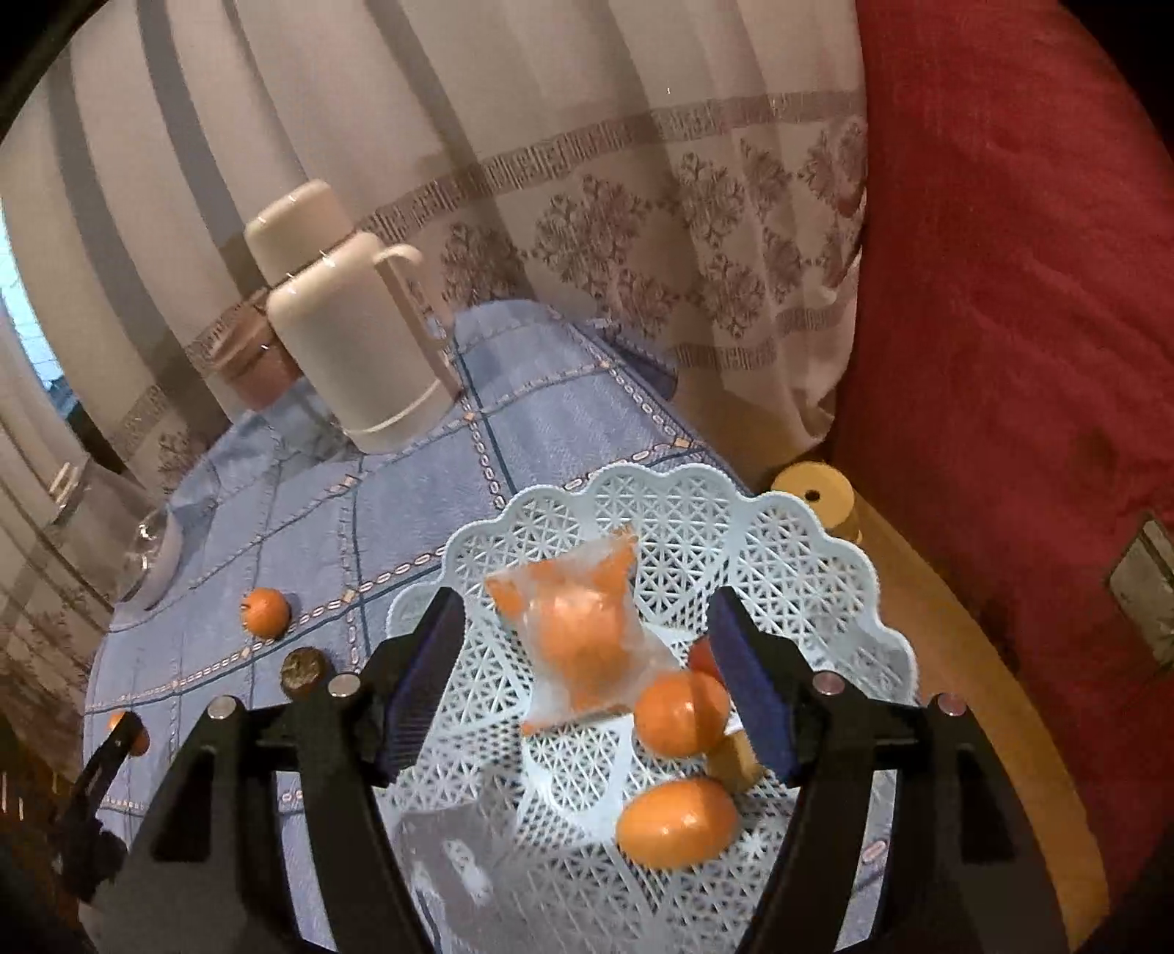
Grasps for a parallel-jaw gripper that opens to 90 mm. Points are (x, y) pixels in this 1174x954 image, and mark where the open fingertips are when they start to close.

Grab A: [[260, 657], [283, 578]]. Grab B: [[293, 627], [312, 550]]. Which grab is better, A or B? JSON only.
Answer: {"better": "A", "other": "misses"}

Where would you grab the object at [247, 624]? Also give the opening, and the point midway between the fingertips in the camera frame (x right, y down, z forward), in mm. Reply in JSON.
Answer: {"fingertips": [[252, 649], [290, 583]], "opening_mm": 63, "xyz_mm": [-238, 104, 276]}

